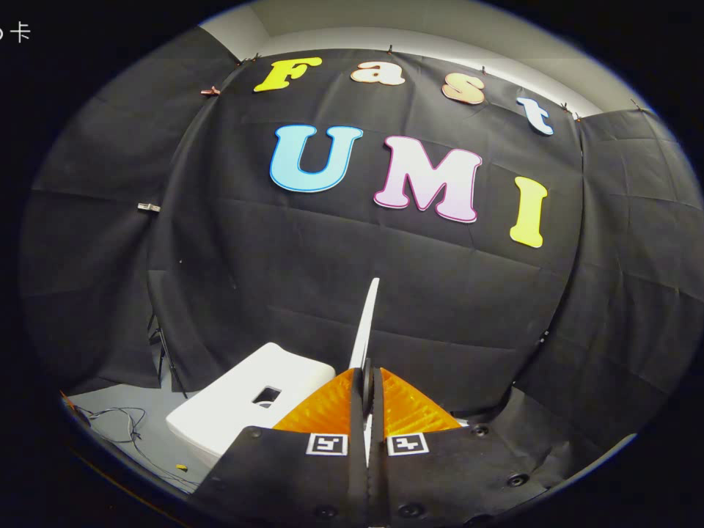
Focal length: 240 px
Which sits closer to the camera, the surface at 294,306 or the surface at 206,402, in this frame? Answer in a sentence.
The surface at 206,402 is nearer the lens.
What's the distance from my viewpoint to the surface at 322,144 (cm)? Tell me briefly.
Looks like 73.3 cm.
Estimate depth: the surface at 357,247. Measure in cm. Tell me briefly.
73.6 cm, roughly.
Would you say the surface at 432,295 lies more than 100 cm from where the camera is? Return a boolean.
false
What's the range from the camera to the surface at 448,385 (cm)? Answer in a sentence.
The depth is 74.9 cm.
